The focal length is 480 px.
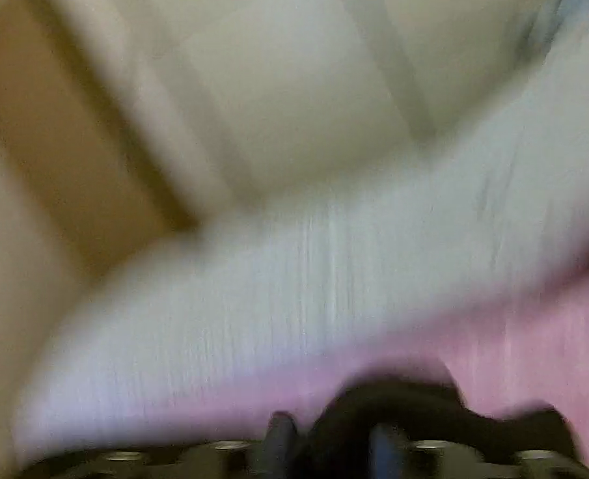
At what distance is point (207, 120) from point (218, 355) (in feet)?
4.958

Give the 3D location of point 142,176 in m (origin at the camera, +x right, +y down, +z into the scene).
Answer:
(-0.759, -0.332, 2.326)

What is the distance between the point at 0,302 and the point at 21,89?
1114mm

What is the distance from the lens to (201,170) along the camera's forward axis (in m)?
2.314

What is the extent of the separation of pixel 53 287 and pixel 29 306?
22.1cm

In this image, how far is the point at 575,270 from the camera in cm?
75.9

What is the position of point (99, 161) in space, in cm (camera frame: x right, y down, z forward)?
(-98.5, -41.9, 228.4)

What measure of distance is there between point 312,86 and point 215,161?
0.586 meters

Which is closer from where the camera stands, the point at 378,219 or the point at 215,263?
the point at 378,219

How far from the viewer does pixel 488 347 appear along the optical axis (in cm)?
73.6

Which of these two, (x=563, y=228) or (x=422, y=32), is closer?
(x=563, y=228)

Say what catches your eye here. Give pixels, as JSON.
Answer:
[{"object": "black garment", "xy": [390, 402]}]

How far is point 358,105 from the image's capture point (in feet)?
7.063

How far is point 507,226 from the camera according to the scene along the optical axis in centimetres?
76.3

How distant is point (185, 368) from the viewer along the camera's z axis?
0.987 metres

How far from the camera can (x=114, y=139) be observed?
2242 mm

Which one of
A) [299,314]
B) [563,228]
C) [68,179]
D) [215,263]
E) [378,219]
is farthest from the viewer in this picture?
[68,179]

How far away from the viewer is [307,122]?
7.218 feet
